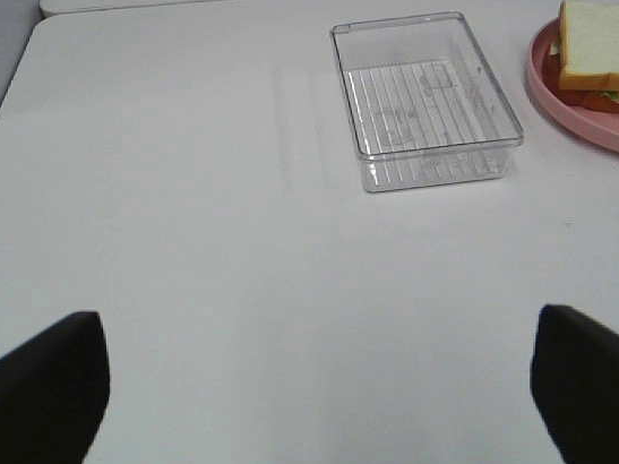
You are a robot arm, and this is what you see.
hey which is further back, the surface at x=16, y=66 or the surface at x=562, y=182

the surface at x=16, y=66

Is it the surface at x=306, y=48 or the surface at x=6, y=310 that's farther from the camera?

the surface at x=306, y=48

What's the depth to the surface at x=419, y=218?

~0.453 m

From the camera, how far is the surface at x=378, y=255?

~0.433 m

